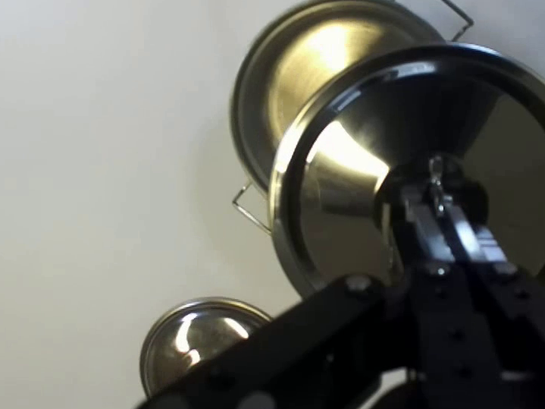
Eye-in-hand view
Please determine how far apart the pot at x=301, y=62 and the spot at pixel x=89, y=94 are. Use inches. ~4.9 inches.
